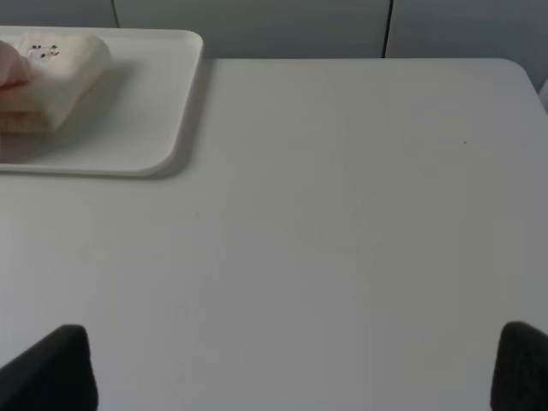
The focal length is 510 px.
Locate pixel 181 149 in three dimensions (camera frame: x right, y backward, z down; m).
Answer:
(-0.090, -0.504, -0.059)

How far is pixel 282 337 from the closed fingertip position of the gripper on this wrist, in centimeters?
25.7

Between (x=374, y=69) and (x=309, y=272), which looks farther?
(x=374, y=69)

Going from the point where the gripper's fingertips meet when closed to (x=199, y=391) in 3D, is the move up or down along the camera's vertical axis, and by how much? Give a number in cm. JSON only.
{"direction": "down", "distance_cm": 9.0}

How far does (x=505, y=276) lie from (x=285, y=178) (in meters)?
0.201

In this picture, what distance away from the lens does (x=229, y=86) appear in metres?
0.577

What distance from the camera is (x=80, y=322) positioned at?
0.378m

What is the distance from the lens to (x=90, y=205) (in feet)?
1.492

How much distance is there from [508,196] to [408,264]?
0.412 ft

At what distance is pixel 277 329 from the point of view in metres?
0.374

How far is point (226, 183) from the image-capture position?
473 mm

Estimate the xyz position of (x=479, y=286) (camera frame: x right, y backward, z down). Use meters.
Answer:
(0.160, -0.402, 0.059)

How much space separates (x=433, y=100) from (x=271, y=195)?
0.736ft

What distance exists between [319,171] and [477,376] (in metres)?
0.220

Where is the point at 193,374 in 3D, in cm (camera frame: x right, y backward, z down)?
(-5.4, -35.2, 11.2)

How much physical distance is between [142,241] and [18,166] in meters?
0.148

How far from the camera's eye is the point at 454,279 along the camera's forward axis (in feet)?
1.332

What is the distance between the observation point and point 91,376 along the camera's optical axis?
119 millimetres

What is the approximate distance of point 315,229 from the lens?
0.437 metres

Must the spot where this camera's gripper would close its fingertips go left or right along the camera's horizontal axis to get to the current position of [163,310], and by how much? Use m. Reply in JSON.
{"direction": "left", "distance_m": 0.086}

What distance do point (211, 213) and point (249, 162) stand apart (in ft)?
0.238

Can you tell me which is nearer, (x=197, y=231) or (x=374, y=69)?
(x=197, y=231)

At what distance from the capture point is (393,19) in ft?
2.154

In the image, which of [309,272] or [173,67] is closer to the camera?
[309,272]

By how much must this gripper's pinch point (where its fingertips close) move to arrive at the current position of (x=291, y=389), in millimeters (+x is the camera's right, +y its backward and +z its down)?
(8, -225, 88)
